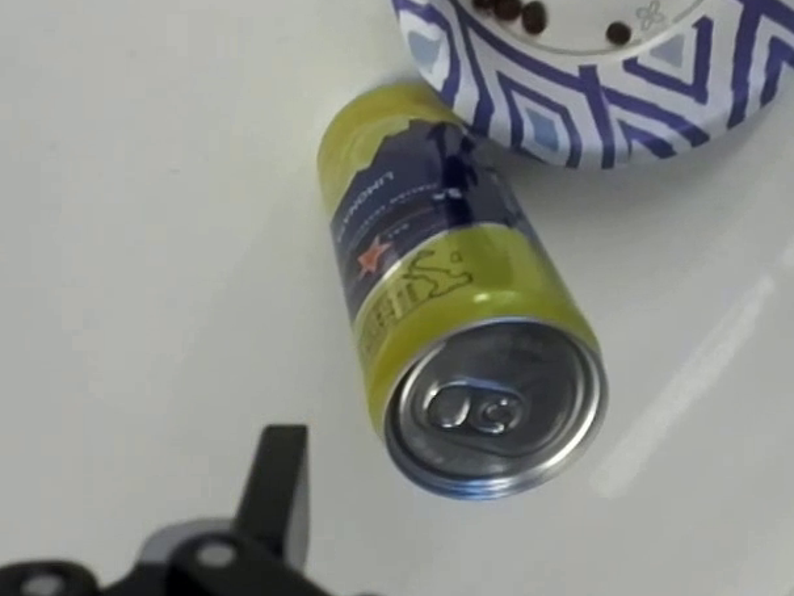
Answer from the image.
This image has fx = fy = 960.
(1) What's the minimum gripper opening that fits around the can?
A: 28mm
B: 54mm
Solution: B
